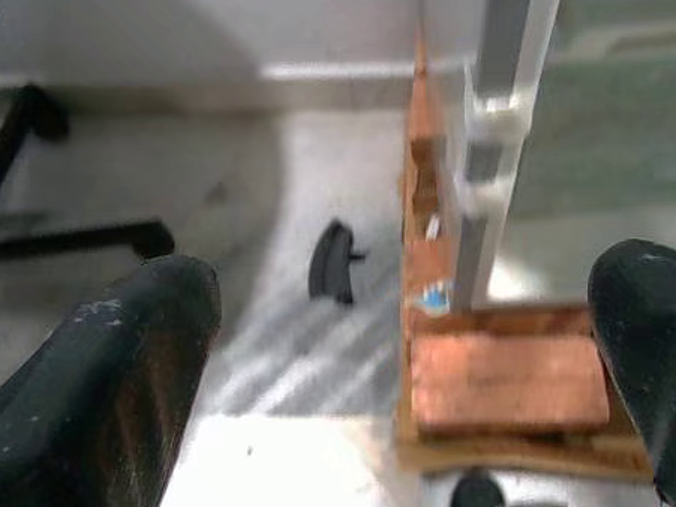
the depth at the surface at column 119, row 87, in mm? It's about 917 mm away.
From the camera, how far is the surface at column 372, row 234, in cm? About 84.5 cm from the camera.
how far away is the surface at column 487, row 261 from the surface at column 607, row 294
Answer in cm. About 38.6 cm, straight-line.
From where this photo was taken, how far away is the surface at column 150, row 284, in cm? The depth is 8.1 cm.
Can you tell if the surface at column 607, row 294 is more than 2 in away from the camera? Yep.
